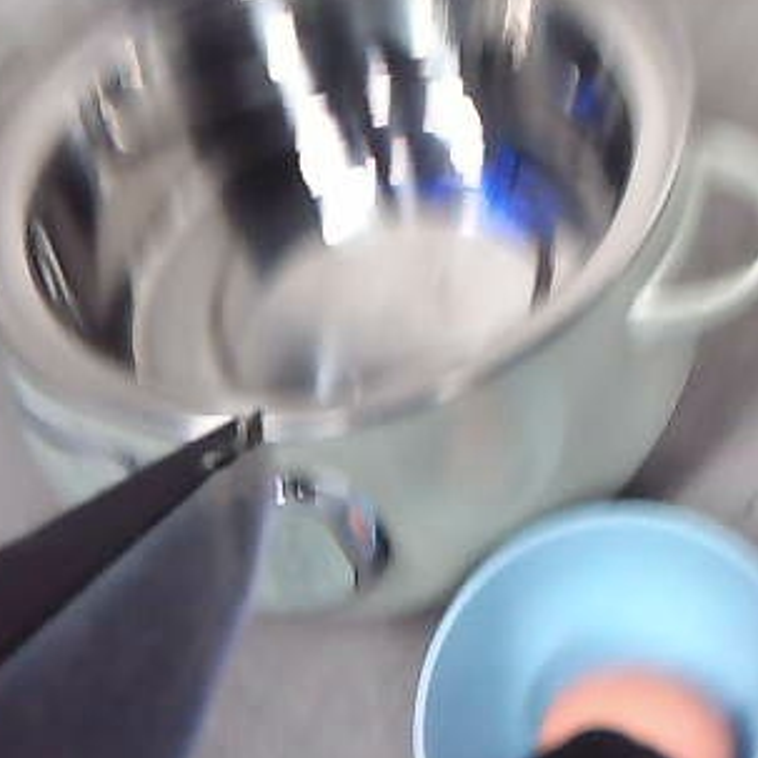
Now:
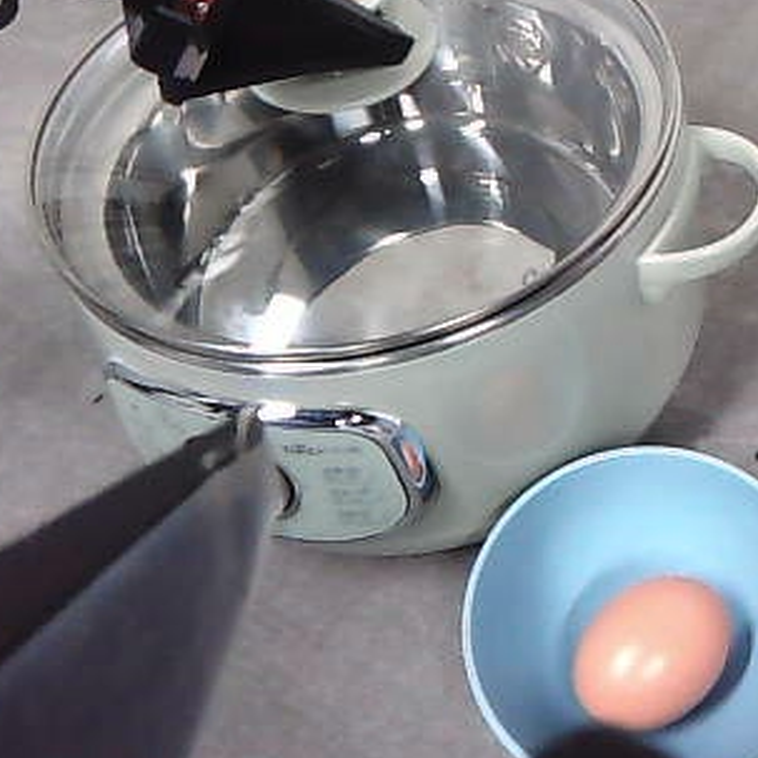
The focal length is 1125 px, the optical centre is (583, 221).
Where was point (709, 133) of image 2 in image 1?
[716, 145]
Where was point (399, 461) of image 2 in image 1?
[344, 532]
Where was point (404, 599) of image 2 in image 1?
[352, 668]
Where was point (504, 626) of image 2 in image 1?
[462, 712]
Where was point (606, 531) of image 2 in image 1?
[581, 598]
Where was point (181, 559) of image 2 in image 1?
on the gripper
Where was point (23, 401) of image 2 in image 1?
out of view
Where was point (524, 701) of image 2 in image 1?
out of view
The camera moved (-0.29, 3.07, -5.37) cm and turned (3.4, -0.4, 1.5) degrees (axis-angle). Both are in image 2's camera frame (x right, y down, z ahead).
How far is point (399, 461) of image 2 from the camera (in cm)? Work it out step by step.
Same point in image 1: (344, 532)
Lens distortion: small
With the camera's turn undone = (344, 532) rotated by (-3.4, 0.4, -1.5) degrees = (357, 611)
Parallax in y = 611 - 461 = 150 px
Pixels from centre = 611 - 221 = 390 px
Depth = (focal length * move down - pixels from centre * move ahead) / parallax = (1125 * 3.07 - 390 * (-5.37)) / 150 = (3453.75 - (-2094.3)) / 150 = 5548.05 / 150 = 37.0 cm
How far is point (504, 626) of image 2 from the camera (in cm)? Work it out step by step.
Same point in image 1: (462, 712)
Lens distortion: small
With the camera's turn undone = (462, 712) rotated by (-3.4, 0.4, -1.5) degrees = (481, 796)
Parallax in y = 796 - 626 = 170 px
Pixels from centre = 796 - 221 = 575 px
Depth = (focal length * move down - pixels from centre * move ahead) / parallax = (1125 * 3.07 - 575 * (-5.37)) / 170 = (3453.75 - (-3087.75)) / 170 = 6541.5 / 170 = 38.5 cm
